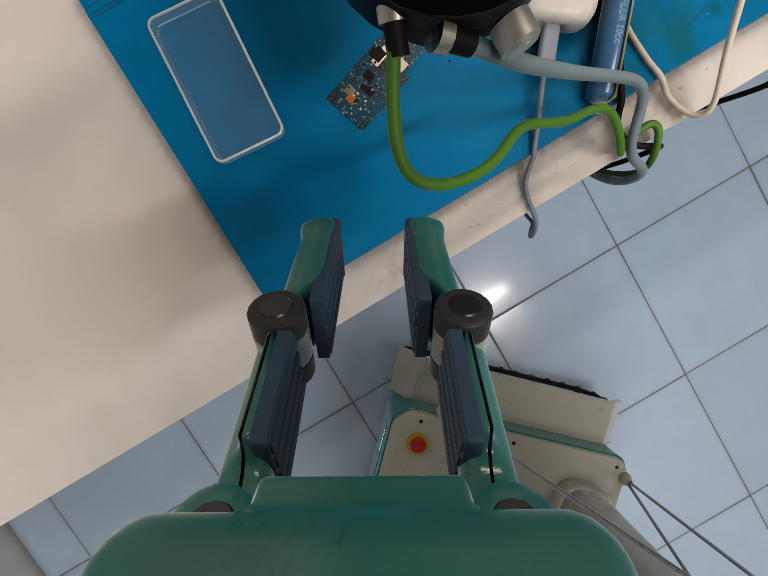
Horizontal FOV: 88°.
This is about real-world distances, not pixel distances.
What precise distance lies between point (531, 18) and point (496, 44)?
12mm

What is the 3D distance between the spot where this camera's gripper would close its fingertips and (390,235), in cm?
13.5

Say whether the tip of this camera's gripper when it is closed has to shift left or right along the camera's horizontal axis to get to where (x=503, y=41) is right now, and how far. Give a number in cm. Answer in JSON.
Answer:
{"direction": "right", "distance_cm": 4.3}

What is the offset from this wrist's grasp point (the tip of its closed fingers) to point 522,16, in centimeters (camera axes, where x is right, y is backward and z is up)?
(4.8, 0.9, 8.0)

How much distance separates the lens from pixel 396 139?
0.476 ft

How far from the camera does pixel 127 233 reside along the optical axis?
27.1 cm

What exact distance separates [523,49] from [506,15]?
1.3 centimetres

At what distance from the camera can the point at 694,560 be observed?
1123 millimetres

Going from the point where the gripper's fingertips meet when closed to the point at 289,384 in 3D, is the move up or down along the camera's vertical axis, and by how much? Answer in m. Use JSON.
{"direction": "down", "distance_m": 0.029}

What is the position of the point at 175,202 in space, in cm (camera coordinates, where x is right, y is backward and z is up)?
(-14.1, -27.1, 5.8)

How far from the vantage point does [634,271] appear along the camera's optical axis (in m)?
1.05

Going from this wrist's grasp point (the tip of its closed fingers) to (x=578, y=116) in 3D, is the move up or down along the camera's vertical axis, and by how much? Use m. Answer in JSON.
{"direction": "up", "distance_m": 0.085}

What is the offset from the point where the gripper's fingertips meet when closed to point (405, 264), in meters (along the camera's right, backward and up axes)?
(0.011, -0.005, 0.002)

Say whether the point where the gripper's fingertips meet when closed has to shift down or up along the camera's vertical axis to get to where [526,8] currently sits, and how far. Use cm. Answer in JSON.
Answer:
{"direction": "up", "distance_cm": 8.3}

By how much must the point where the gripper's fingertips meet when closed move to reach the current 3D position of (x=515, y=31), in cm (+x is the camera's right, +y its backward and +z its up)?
(4.6, 0.8, 7.6)

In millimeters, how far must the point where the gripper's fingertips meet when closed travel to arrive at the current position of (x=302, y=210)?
145

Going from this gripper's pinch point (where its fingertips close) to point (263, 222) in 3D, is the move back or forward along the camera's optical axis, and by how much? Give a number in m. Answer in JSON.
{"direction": "forward", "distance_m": 0.128}

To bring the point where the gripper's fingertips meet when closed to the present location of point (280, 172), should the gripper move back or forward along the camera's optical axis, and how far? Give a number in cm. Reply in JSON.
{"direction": "forward", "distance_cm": 12.6}

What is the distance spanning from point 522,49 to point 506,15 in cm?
1.3

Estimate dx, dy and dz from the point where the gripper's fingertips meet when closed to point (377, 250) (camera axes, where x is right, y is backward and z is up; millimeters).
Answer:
(-1, -142, 20)
